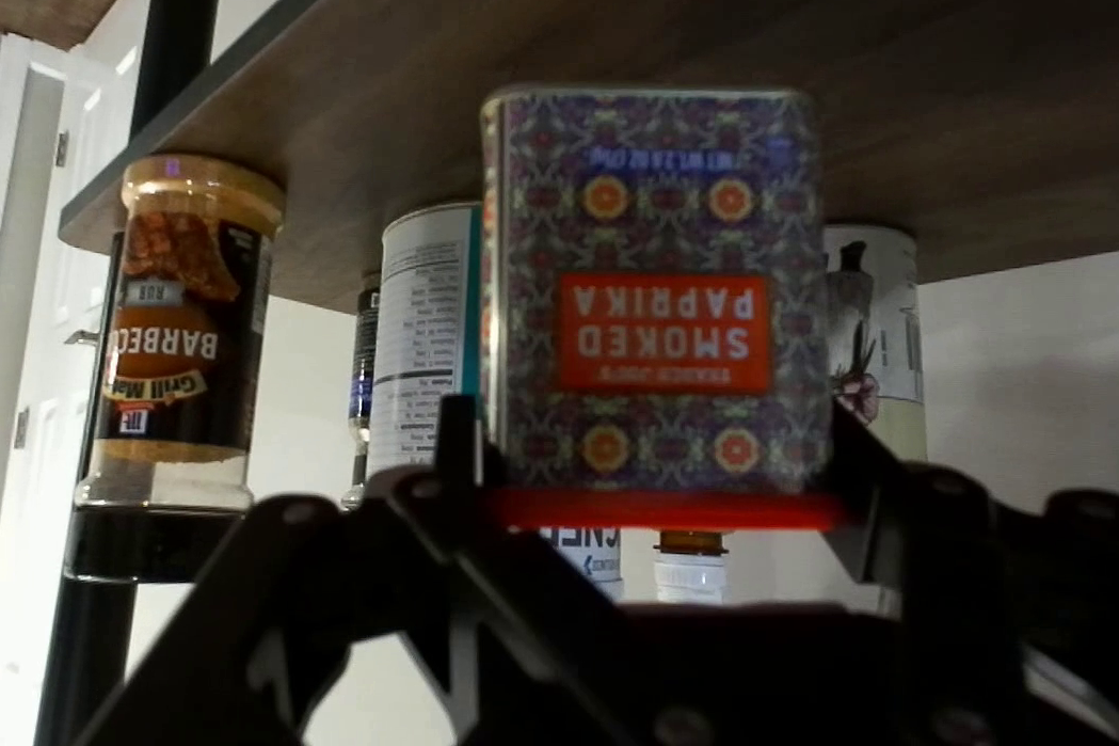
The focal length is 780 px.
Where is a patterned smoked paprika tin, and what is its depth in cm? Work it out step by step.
Pixel: (664, 235)
Edges: (656, 90), (656, 489)
Size in pixels = 489 - 90 = 399 px
True size ≈ 7.1 cm
Distance from the camera = focal length · true size / size in pixels = 780 · 7.1 / 399 = 13.9 cm
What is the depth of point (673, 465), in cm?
13.4
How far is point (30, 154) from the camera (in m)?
2.156
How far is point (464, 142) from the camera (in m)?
0.243
